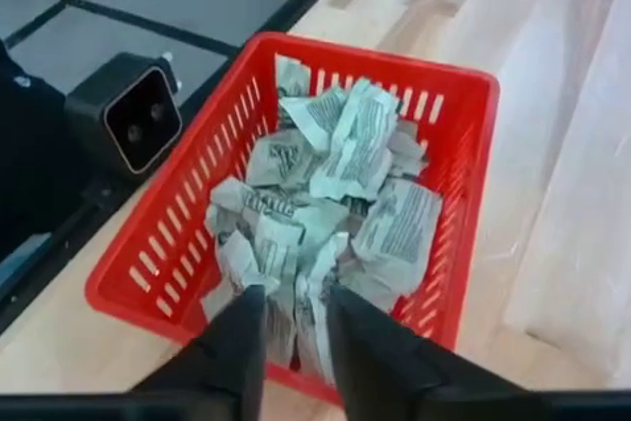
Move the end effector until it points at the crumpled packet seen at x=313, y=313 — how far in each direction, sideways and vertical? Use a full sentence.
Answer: The in-plane displacement between the gripper axis and the crumpled packet seen at x=313, y=313 amounts to 0.6 centimetres to the right and 2.1 centimetres down.
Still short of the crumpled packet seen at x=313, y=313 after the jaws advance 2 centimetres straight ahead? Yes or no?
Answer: yes
